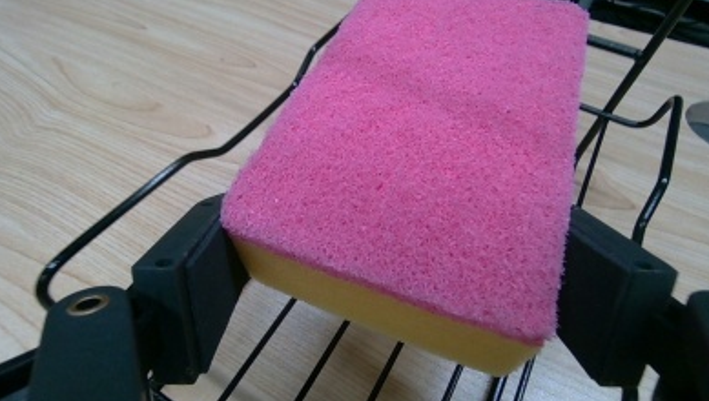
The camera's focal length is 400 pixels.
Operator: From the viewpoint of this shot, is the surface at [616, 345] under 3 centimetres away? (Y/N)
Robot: N
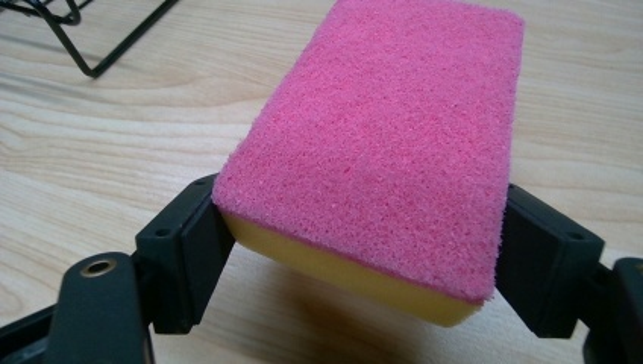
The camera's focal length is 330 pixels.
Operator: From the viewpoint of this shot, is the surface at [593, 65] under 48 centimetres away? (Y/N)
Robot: Y
